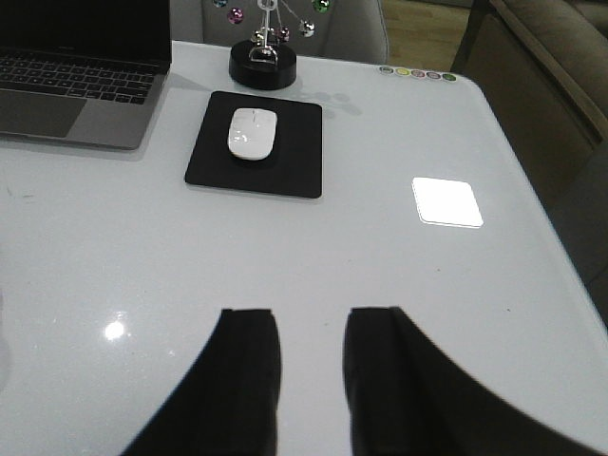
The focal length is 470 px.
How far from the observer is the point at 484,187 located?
24.12 inches

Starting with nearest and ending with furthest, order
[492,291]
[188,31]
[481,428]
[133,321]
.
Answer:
[481,428], [133,321], [492,291], [188,31]

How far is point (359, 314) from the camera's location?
0.110 metres

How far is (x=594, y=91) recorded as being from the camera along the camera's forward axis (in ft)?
3.478

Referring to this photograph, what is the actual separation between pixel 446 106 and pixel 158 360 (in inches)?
22.75

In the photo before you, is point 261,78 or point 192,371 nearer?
point 192,371

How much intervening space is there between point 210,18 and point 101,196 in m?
0.531

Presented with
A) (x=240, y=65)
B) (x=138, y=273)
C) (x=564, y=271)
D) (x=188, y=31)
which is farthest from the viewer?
(x=188, y=31)

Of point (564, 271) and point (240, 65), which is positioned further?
point (240, 65)

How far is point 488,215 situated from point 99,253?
445 millimetres

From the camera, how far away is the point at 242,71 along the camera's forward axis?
700 mm

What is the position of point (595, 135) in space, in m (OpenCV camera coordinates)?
(0.628, -0.174, 1.008)

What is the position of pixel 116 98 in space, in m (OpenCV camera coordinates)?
(-0.247, -0.159, 0.631)

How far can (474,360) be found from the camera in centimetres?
43.2

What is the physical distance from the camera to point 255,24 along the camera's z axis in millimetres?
935

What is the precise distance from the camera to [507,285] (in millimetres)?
501

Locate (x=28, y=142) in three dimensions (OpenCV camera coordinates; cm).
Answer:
(-32.4, -8.9, 56.0)

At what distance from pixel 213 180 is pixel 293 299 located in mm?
187

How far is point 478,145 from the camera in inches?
26.79

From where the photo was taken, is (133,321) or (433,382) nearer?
(433,382)

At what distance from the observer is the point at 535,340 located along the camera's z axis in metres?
0.457

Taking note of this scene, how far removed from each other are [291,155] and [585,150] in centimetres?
76.8

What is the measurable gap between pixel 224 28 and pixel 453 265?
66.4 centimetres
